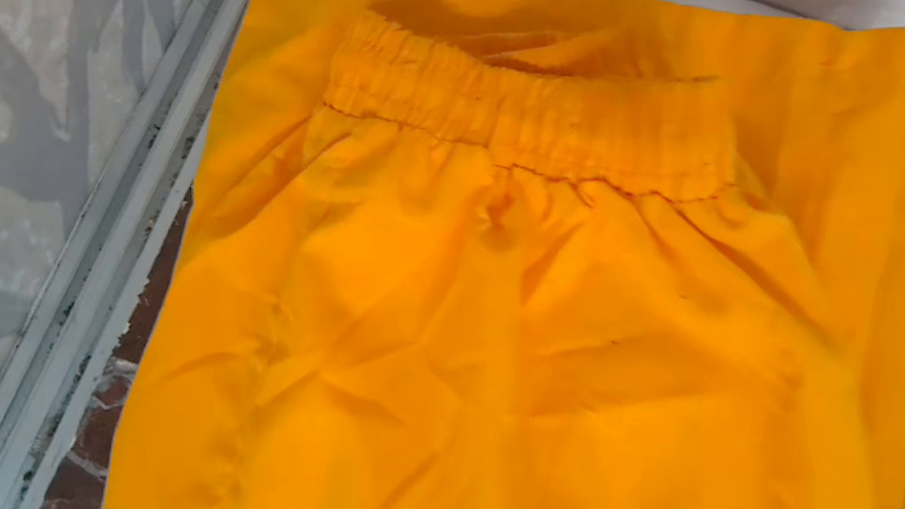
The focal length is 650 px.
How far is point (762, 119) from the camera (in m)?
0.27
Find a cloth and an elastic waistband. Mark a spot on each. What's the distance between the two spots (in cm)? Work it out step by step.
Cloth: pixel (546, 308), depth ~ 24.8 cm
Elastic waistband: pixel (635, 134), depth ~ 23.6 cm
Offset in the image plane ~ 6.9 cm
Depth offset = 24.8 - 23.6 = 1.2 cm
Total distance = sqrt(offset in the image plane**2 + depth offset**2) = sqrt(6.9**2 + 1.2**2) = 7.0 cm
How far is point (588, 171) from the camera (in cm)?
24.8
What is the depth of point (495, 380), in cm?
22.8
